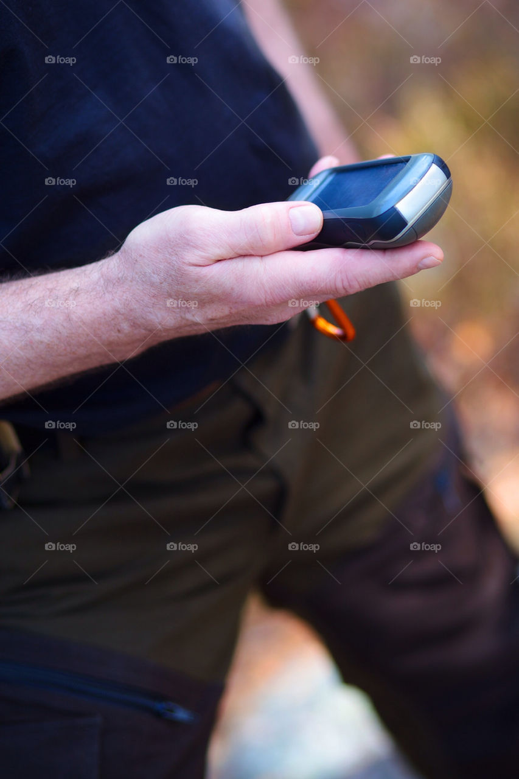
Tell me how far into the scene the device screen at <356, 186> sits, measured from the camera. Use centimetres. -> Roughly 52.2cm from the viewpoint.
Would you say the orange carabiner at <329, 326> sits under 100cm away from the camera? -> yes
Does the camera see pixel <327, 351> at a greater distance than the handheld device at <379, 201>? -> yes
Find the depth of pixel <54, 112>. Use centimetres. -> About 55.2cm from the camera.
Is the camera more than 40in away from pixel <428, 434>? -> no
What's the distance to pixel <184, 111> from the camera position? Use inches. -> About 22.6in.
